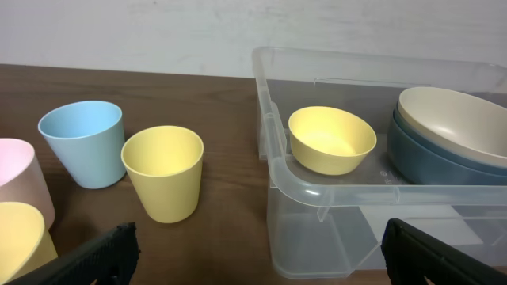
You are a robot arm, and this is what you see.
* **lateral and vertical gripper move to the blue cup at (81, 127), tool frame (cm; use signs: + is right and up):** [-21.0, -4.7]
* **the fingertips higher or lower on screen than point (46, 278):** higher
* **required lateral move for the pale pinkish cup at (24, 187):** left
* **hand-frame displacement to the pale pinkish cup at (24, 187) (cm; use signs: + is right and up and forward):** [-19.2, -5.4, 10.3]
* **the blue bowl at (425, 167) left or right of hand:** right
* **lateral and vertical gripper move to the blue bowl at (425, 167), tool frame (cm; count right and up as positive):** [20.6, -9.0]
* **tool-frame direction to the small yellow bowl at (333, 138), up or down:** down
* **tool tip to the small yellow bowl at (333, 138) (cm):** 33.5
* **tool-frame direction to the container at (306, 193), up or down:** down
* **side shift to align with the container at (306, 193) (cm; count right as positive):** 3.2
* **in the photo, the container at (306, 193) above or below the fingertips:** above
